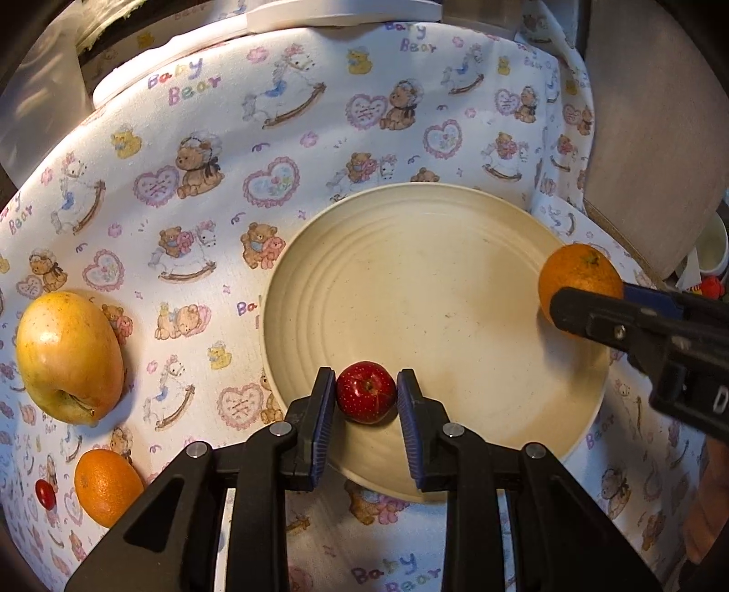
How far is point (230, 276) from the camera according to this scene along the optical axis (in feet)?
0.576

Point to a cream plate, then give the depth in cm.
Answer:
[433,273], 16.7 cm

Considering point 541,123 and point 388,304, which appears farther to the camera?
point 541,123

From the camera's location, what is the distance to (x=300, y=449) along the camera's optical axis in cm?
7.3

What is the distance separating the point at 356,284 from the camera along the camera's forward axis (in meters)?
0.166

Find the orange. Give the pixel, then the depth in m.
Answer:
(579, 278), 0.096 m

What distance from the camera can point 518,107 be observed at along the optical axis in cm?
16.9

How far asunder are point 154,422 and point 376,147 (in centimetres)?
23.0

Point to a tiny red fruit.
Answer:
[46,494]

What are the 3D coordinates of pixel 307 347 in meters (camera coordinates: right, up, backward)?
(-0.029, -0.022, -0.143)

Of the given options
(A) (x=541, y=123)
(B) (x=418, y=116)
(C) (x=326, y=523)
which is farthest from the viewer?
(A) (x=541, y=123)

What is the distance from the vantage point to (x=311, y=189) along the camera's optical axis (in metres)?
0.171

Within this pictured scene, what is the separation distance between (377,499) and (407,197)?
18.6 centimetres

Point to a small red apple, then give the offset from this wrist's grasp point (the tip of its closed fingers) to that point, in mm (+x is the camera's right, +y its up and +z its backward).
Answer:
(366, 399), offset (2, -4, 20)

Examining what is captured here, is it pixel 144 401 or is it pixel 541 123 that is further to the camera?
pixel 541 123

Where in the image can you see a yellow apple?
[69,355]

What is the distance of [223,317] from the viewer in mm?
166

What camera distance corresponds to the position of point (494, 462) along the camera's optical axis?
0.066 metres

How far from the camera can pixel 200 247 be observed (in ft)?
0.518

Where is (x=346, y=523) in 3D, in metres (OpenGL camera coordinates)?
(-0.007, -0.102, -0.101)

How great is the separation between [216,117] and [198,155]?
0.077ft

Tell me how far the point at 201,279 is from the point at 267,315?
3.02 inches
